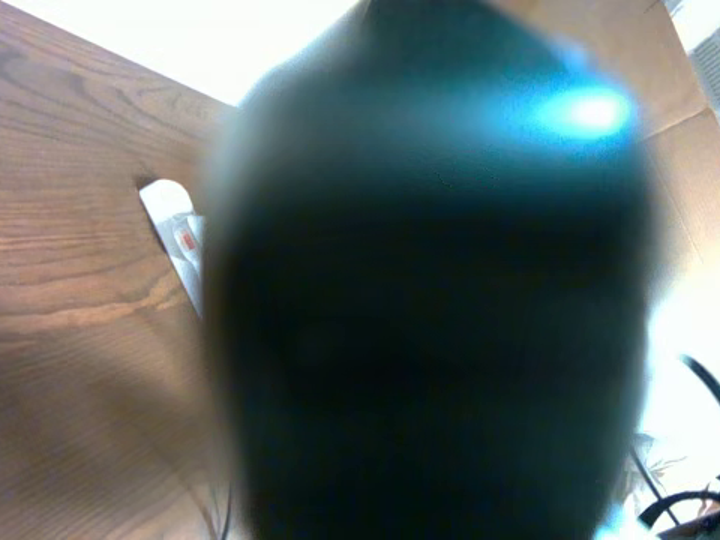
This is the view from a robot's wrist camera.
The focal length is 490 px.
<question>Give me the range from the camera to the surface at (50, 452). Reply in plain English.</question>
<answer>Maybe 0.364 m.</answer>
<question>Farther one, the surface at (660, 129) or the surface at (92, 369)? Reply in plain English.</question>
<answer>The surface at (660, 129) sits farther back.</answer>
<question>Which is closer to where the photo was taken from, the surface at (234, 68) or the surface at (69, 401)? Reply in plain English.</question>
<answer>Going with the surface at (69, 401).</answer>
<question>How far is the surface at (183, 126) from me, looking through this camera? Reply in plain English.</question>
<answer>About 0.754 m from the camera.</answer>
